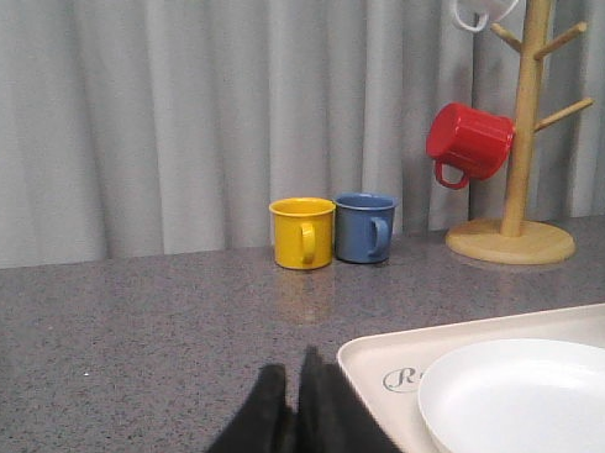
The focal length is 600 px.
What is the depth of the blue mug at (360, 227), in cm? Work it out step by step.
True span ≈ 6.7 cm
Edges: (336, 227), (392, 227)
Apparent span = 392 - 336 = 56 px
Distance from the camera = focal length * true span / apparent span = 600 * 6.7 / 56 = 71.8 cm
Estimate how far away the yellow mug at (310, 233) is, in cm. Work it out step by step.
True span ≈ 6.5 cm
Edges: (274, 233), (331, 233)
Apparent span = 331 - 274 = 57 px
Distance from the camera = focal length * true span / apparent span = 600 * 6.5 / 57 = 68.4 cm
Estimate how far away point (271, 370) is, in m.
0.124
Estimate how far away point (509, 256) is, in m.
0.702
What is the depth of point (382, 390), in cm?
44.7
